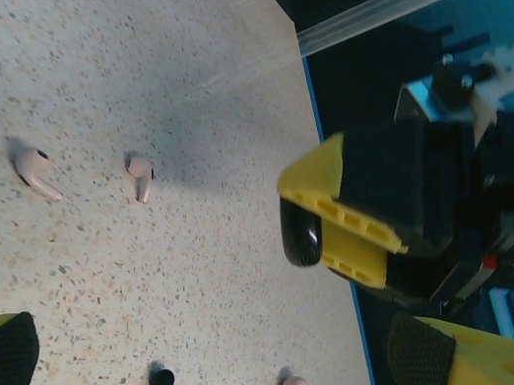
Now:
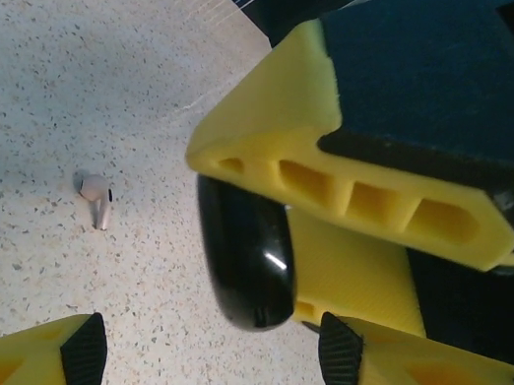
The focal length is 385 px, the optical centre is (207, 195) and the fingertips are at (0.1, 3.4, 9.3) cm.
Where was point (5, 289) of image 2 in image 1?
[72, 245]
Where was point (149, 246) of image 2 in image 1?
[177, 219]
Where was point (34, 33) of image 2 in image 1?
[96, 25]
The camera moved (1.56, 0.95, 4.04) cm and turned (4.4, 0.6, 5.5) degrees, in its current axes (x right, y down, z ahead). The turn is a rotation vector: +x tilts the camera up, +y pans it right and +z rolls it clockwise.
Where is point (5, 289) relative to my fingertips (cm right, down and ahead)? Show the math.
Same point in image 1: (72, 245)
Lens distortion: small
With the camera's turn undone = (72, 245) rotated by (-4.4, -0.6, -5.5) degrees = (72, 289)
Shift in x = 72 - 5 = 67 px
Pixels from centre = 72 - 207 = -135 px
Depth = (focal length * move right - pixels from centre * move ahead) / shift = (385 * 1.56 - (-135) * 4.04) / 67 = (600.6 - (-545.4)) / 67 = 1146 / 67 = 17.1 cm
Right of the camera = (x - centre x) * depth / focal length = (5 - 207) * 17.1 / 385 = -9.0 cm
Down from the camera = (y - centre y) * depth / focal length = (289 - 195) * 17.1 / 385 = 4.2 cm
From the fingertips = (right, down, depth) - fingertips = (-9.0, 4.2, 17.1) - (0.1, 3.4, 9.3) = (-9.1, 0.8, 7.8) cm
Would closing now pinch that exact spot? no
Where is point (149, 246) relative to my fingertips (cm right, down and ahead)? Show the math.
Same point in image 1: (177, 219)
Lens distortion: small
With the camera's turn undone = (177, 219) rotated by (-4.4, -0.6, -5.5) degrees = (177, 252)
Shift in x = 177 - 149 = 28 px
Pixels from centre = 177 - 207 = -30 px
Depth = (focal length * move right - pixels from centre * move ahead) / shift = (385 * 1.56 - (-30) * 4.04) / 28 = (600.6 - (-121.2)) / 28 = 721.8 / 28 = 25.8 cm
Right of the camera = (x - centre x) * depth / focal length = (149 - 207) * 25.8 / 385 = -3.9 cm
Down from the camera = (y - centre y) * depth / focal length = (246 - 195) * 25.8 / 385 = 3.4 cm
From the fingertips = (right, down, depth) - fingertips = (-3.9, 3.4, 25.8) - (0.1, 3.4, 9.3) = (-4.0, 0.0, 16.5) cm
Would closing now pinch that exact spot? no
